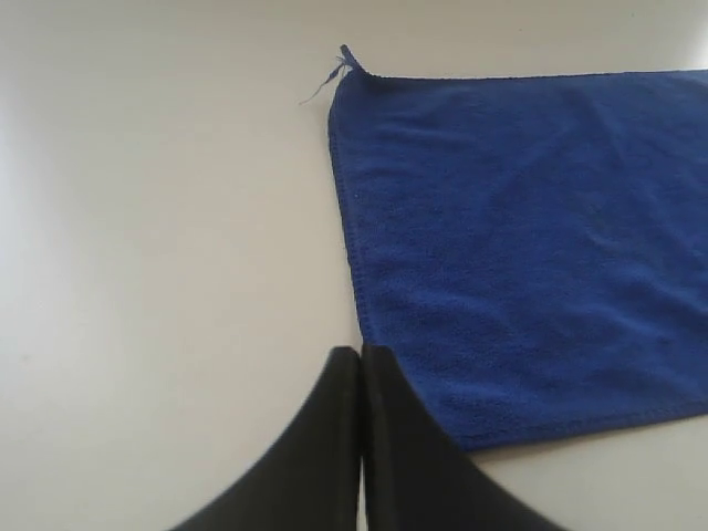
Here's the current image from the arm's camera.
[request] Find the depth of the surface at (654, 459). Answer in millimetres.
[reply] 240 millimetres
[request] Find the depth of the surface at (503, 335). Answer in millimetres.
[reply] 277 millimetres
[request] Find the depth of the surface at (604, 483). Answer in millimetres.
[reply] 231 millimetres
[request] Find the depth of the surface at (584, 71). Answer in millimetres.
[reply] 477 millimetres
[request] Find the depth of the surface at (459, 137). Answer in millimetres.
[reply] 393 millimetres
